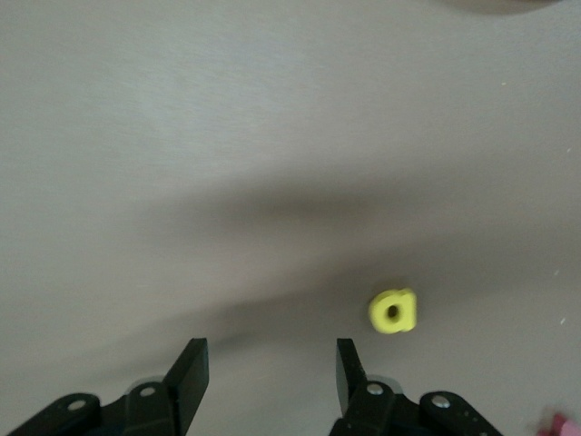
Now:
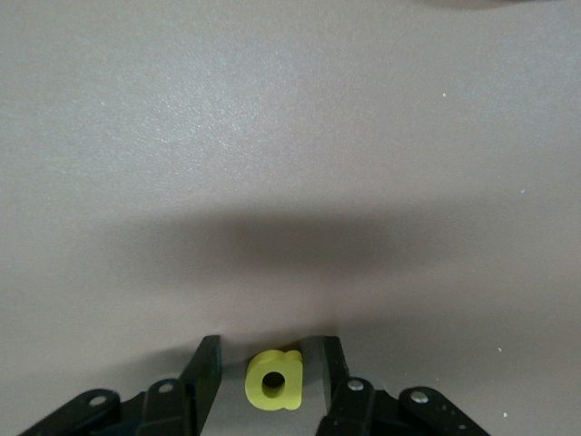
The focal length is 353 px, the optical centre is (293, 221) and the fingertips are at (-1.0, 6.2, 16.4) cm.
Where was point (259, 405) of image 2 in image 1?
[383, 330]
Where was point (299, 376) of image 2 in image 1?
[411, 306]
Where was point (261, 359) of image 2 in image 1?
[383, 297]
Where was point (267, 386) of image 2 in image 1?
[388, 316]
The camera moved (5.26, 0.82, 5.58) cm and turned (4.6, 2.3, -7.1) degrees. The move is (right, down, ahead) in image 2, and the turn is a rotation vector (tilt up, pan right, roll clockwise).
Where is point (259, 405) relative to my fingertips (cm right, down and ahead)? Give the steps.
Same point in image 1: (383, 330)
Lens distortion: small
Without the rotation = (383, 330) rotated by (-4.6, -2.3, 7.1) degrees = (354, 370)
Shift in x = 354 - 259 = 95 px
Pixels from centre = 354 - 293 = 61 px
Depth = (focal length · move right - pixels from centre · move ahead) / shift = (353 · 5.26 - 61 · 5.58) / 95 = (1856.78 - 340.38) / 95 = 1516.4 / 95 = 16.0 cm
Right of the camera = (x - centre x) · depth / focal length = (259 - 293) · 16.0 / 353 = -1.5 cm
Down from the camera = (y - centre y) · depth / focal length = (405 - 221) · 16.0 / 353 = 8.3 cm
Offset = (right, down, depth) - fingertips = (-1.5, 8.3, 16.0) - (-1.0, 6.2, 16.4) = (-0.5, 2.1, -0.4) cm
Would closing now pinch that exact spot? no
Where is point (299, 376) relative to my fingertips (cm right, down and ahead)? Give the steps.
Same point in image 1: (411, 306)
Lens distortion: small
Without the rotation = (411, 306) rotated by (-4.6, -2.3, 7.1) degrees = (385, 349)
Shift in x = 385 - 299 = 86 px
Pixels from centre = 385 - 293 = 92 px
Depth = (focal length · move right - pixels from centre · move ahead) / shift = (353 · 5.26 - 92 · 5.58) / 86 = (1856.78 - 513.36) / 86 = 1343.42 / 86 = 15.6 cm
Right of the camera = (x - centre x) · depth / focal length = (299 - 293) · 15.6 / 353 = 0.3 cm
Down from the camera = (y - centre y) · depth / focal length = (376 - 221) · 15.6 / 353 = 6.8 cm
Offset = (right, down, depth) - fingertips = (0.3, 6.8, 15.6) - (-1.0, 6.2, 16.4) = (1.3, 0.6, -0.8) cm
Would closing now pinch that exact spot? yes
